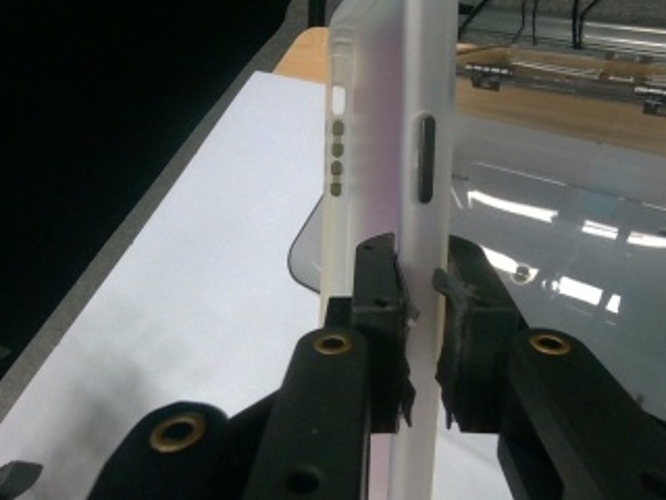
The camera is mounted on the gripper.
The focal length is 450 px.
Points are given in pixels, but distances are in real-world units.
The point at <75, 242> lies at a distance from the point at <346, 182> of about 52 inches.
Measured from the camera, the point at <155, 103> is 52 inches away.
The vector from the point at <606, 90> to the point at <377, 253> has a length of 9 inches.
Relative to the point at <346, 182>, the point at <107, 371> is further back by 11 inches.
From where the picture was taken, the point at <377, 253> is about 4 inches away.
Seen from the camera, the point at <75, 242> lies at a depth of 51 inches.
